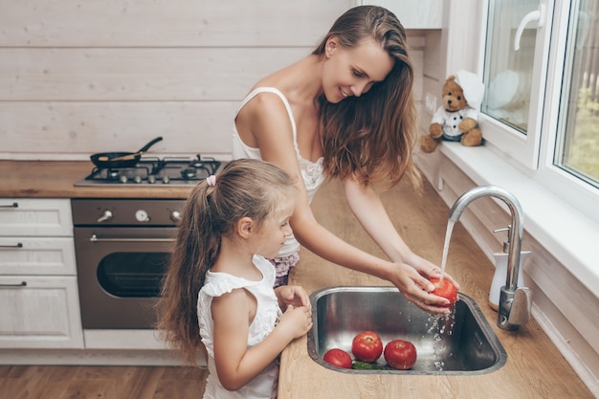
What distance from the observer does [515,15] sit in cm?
191

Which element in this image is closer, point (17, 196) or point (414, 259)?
point (414, 259)

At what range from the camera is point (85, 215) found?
245 cm

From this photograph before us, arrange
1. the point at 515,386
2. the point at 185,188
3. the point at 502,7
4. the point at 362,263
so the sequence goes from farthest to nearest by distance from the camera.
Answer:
the point at 185,188
the point at 502,7
the point at 362,263
the point at 515,386

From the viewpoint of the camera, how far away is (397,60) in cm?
143

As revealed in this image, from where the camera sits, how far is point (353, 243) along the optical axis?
1851 millimetres

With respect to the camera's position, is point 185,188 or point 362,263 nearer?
point 362,263

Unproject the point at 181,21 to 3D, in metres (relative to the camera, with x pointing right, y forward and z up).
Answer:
(-0.53, 2.77, 0.79)

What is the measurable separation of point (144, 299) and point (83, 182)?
54cm

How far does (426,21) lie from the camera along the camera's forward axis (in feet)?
7.64

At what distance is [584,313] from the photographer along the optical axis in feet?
3.58

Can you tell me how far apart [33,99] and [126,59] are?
1.57ft

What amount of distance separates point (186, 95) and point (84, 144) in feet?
1.74

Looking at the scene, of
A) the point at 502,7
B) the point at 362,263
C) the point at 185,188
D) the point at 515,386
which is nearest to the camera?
the point at 515,386

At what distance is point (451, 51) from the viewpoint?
225 cm

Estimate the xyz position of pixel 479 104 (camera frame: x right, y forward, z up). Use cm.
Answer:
(62, 214, 33)

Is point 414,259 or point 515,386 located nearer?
point 515,386

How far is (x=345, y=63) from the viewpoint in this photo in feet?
4.60

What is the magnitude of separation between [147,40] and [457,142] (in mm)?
1469

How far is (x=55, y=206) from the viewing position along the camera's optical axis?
245 cm

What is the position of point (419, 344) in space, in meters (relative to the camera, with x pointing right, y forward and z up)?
(0.30, 1.54, -0.36)

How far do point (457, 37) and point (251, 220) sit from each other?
1.38 metres

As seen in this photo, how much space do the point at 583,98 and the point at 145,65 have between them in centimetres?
197
